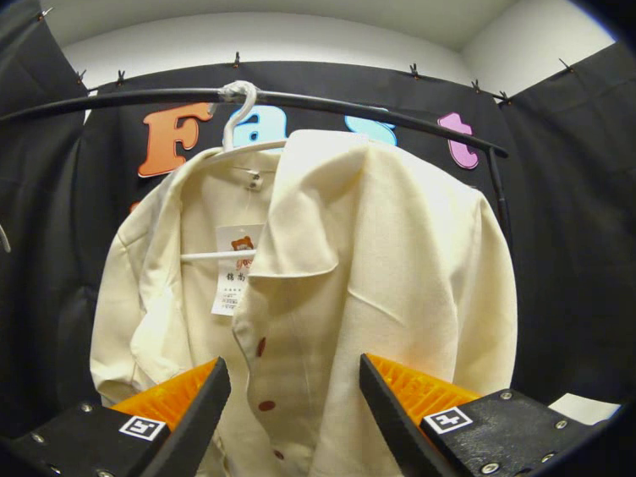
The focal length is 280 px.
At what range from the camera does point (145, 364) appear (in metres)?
0.167

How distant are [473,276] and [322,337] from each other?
116mm

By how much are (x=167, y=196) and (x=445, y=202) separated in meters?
0.233

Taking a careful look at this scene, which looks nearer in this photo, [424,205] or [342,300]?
[424,205]

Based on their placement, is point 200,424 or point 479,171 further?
point 479,171

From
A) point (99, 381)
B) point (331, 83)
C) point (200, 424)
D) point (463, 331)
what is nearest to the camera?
point (200, 424)

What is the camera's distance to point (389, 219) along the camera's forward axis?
0.168 meters

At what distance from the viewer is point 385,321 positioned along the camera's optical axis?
15.0 cm

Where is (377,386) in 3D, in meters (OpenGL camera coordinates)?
(0.032, -0.082, -0.113)

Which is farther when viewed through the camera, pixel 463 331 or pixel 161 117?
pixel 161 117

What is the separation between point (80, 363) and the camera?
580 millimetres

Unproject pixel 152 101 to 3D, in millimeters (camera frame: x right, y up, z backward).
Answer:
(-175, 172, -218)

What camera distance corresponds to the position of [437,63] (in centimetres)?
178.2

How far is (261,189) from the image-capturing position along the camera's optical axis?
0.856 ft

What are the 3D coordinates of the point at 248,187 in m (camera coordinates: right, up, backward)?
(-0.069, 0.058, -0.261)

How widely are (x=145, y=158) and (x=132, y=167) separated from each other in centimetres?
6.4

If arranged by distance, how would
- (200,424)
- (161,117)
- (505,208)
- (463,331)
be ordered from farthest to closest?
(161,117), (505,208), (463,331), (200,424)

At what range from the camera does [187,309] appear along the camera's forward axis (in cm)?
24.2

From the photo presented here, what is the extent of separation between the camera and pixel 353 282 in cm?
17.0

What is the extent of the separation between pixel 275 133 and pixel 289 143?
82.9 centimetres

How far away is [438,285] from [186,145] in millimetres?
1009

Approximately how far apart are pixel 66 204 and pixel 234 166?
0.968m

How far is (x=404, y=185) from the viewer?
0.169 meters
